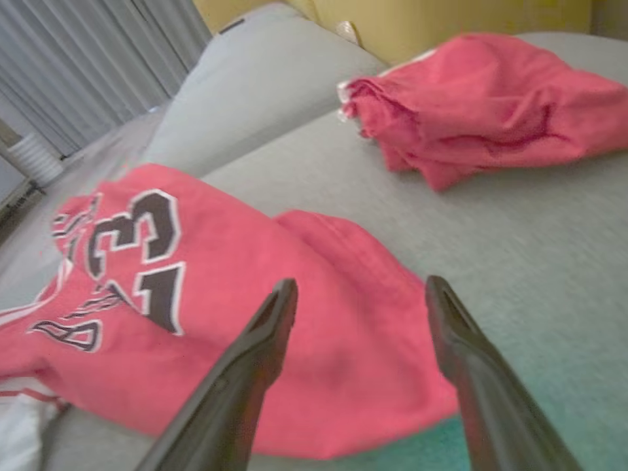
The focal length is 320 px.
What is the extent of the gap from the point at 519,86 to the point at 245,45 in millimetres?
1116

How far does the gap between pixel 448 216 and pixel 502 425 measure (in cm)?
14.5

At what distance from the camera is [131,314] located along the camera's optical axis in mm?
202

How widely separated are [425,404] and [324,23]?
1437 millimetres

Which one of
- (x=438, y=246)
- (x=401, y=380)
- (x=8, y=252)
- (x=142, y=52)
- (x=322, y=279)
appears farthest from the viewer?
(x=142, y=52)

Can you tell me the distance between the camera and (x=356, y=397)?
0.123 meters

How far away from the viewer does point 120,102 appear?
3461 millimetres

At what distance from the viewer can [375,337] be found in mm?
133

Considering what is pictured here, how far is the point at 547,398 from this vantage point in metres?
0.105

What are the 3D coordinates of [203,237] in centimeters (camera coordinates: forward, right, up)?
(18.6, -6.0, -0.1)

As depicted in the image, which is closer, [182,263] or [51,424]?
[182,263]

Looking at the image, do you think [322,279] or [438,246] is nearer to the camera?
[322,279]

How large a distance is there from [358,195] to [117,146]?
10.438 feet

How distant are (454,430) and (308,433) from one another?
0.057 m

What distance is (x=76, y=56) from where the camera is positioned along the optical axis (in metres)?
3.210

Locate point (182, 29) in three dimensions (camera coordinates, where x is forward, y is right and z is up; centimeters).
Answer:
(319.5, -117.6, 186.7)

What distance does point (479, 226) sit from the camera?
0.561 feet

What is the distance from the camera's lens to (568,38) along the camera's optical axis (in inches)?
13.25

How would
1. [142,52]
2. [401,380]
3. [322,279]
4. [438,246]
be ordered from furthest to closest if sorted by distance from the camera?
[142,52] → [438,246] → [322,279] → [401,380]

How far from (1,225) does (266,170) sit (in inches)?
128.37

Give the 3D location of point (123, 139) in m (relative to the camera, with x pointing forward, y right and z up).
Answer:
(3.040, -1.626, 0.822)

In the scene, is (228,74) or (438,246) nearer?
(438,246)

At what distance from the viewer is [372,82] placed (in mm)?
203
